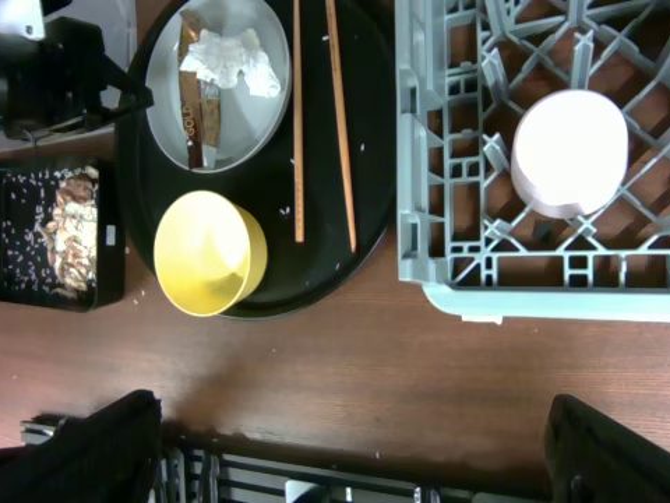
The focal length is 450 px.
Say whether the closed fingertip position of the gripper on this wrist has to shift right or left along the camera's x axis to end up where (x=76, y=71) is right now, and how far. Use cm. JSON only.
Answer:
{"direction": "left", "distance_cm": 18.4}

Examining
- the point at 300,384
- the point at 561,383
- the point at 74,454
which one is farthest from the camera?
the point at 300,384

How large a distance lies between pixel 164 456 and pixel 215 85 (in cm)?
39.4

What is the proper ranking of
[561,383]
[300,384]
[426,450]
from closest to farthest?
[561,383]
[426,450]
[300,384]

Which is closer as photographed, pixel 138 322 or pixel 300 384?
pixel 300 384

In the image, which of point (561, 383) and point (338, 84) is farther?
point (338, 84)

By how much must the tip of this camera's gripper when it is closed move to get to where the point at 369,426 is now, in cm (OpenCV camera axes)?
(2.9, 12.6, 32.0)

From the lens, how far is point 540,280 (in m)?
0.342

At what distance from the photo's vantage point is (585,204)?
0.267 m

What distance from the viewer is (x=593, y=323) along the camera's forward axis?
334mm

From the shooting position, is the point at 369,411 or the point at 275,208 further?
the point at 275,208

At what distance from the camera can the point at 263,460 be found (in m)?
0.444

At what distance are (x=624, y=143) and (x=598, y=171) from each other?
0.019m

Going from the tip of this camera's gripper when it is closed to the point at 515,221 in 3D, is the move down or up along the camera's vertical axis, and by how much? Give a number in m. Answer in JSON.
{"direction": "up", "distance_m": 0.057}

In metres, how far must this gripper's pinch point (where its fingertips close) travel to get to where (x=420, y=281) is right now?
0.226

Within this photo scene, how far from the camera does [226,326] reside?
48.9cm

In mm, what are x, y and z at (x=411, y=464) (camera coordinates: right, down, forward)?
(68, 188, 397)

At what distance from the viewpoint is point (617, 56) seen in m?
0.320

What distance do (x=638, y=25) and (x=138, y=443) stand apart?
1.282 ft

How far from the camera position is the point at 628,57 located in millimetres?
314

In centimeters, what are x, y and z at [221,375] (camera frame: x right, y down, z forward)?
(-12.2, 13.3, 49.1)

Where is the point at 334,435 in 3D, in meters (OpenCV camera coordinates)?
(0.000, 0.175, 0.431)

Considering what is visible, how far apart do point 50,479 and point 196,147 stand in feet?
1.436

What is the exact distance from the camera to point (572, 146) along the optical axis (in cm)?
24.3

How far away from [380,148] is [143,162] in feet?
0.979

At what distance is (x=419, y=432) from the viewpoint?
39.4 centimetres

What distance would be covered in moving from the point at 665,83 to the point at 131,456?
1.240ft
